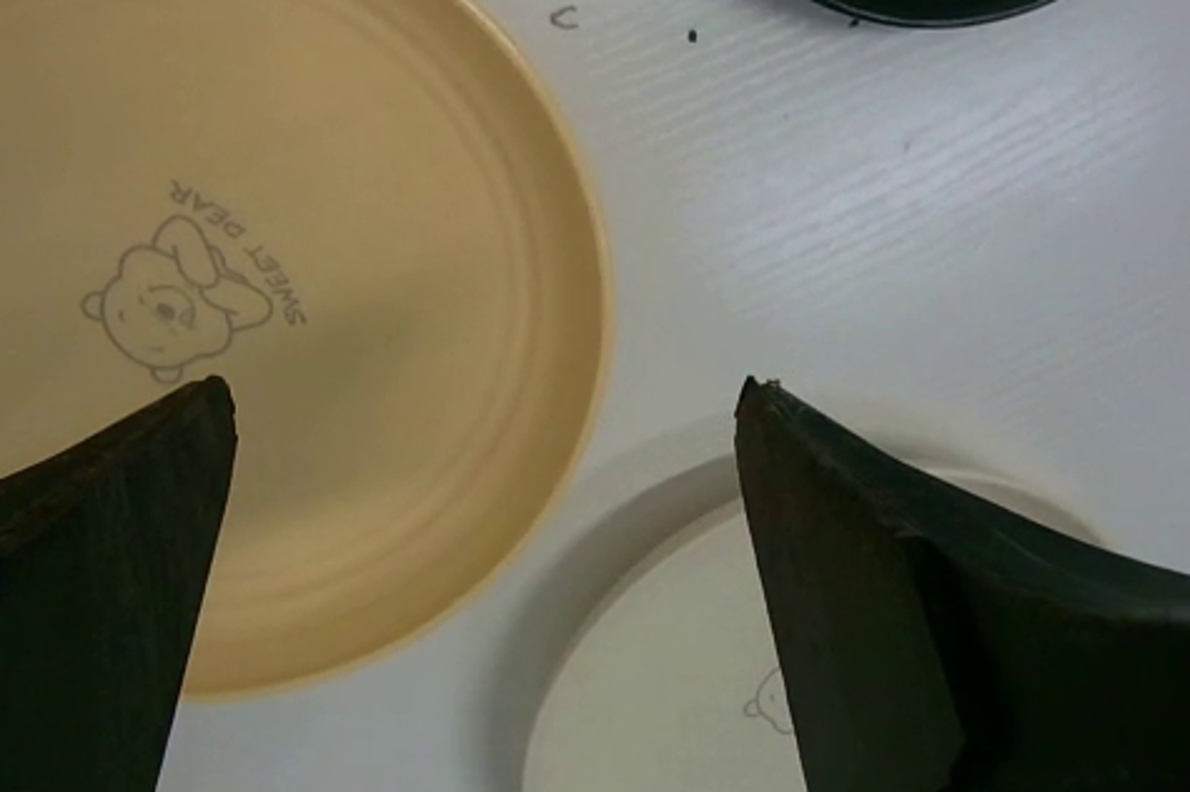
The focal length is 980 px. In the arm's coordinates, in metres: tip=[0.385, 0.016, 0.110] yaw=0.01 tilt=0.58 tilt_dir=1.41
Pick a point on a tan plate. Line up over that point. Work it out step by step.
Tan plate: pixel (91, 184)
Spot straight below the gripper: (450, 243)
Error right in the image ≈ -0.082 m
Error up in the image ≈ 0.019 m
Image right, in the arm's axes = (cos(yaw), sin(yaw)) = (cos(0.01), sin(0.01)) = (1.000, 0.010)
Image up, in the arm's axes = (-sin(yaw), cos(yaw)) = (-0.010, 1.000)
Move = error right × image right + error up × image up = -0.082 × (1.000, 0.010) + 0.019 × (-0.010, 1.000) = (-0.082, 0.018) m
Goal = tip + move = (0.385, 0.016) + (-0.082, 0.018) = (0.303, 0.034) m
Distance to move = √((-0.082)² + 0.018²) = 0.084 m
Lined up before moving (within 0.02 m)? 0.084 ≥ 0.02, so no
